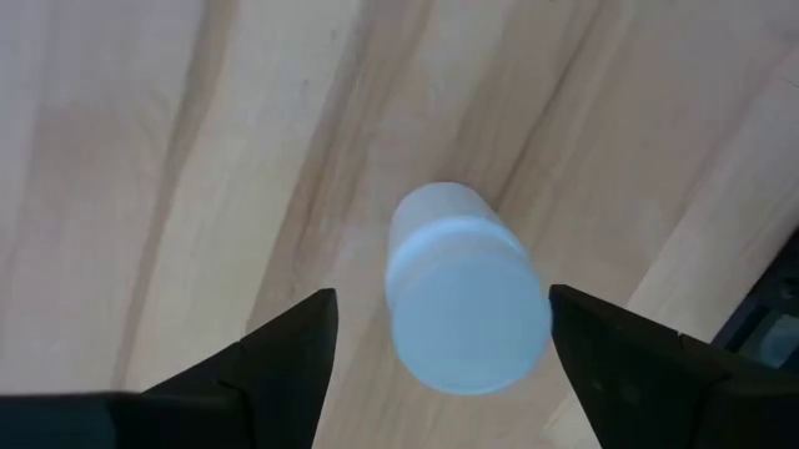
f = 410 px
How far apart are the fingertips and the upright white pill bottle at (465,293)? 0.024 meters
